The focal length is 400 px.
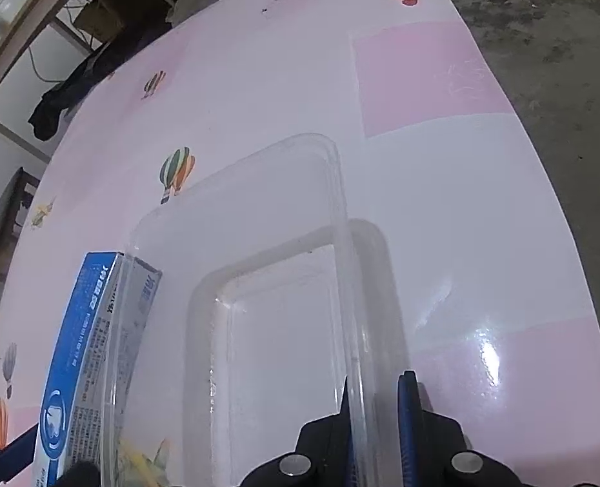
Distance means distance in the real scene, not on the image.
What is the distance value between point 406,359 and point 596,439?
2.69 inches

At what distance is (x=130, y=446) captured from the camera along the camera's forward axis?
17.4cm

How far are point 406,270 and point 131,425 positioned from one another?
0.159m

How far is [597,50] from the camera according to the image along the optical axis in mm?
647

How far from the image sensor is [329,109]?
206 millimetres

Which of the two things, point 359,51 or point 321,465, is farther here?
point 359,51

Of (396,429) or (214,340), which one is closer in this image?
(396,429)

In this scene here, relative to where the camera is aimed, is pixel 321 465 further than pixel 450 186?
No

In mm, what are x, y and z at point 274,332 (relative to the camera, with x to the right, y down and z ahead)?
(-11, 35, 157)

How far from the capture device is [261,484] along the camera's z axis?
0.231ft

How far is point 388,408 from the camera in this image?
0.390ft

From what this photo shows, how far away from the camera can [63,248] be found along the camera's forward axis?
34.0 centimetres

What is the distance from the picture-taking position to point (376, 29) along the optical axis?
0.228m

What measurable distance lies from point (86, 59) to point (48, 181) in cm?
84.5

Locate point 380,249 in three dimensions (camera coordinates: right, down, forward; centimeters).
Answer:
(3.0, 0.2, 14.8)

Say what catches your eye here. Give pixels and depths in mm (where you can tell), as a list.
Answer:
- clear plastic container [276, 318]
- box [84, 342]: 181 mm

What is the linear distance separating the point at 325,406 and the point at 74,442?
0.139m

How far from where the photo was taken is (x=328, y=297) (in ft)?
0.498
